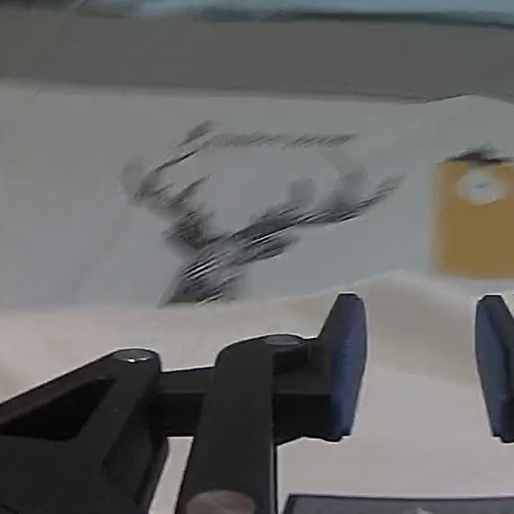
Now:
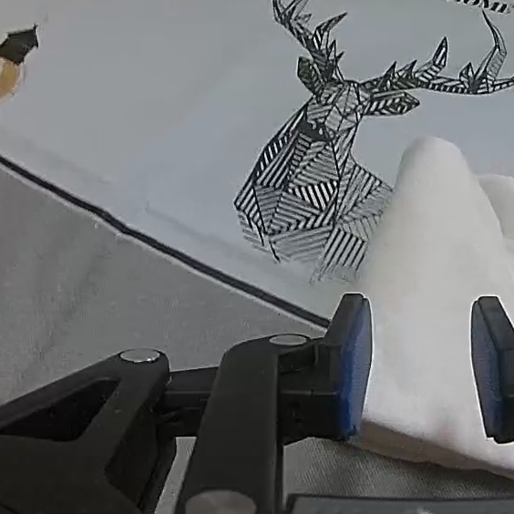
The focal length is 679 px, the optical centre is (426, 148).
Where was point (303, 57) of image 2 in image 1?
[167, 230]
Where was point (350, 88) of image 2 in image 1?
[224, 242]
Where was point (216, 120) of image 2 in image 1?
[104, 299]
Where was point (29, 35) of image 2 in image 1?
out of view
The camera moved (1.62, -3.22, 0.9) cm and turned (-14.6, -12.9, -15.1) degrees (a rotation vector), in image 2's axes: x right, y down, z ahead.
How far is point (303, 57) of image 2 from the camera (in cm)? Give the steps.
Same point in image 1: (167, 230)
Lens distortion: too large to triangulate
Depth: about 41.8 cm
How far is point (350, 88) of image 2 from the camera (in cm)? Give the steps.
Same point in image 1: (224, 242)
Lens distortion: too large to triangulate
Depth: about 39.9 cm
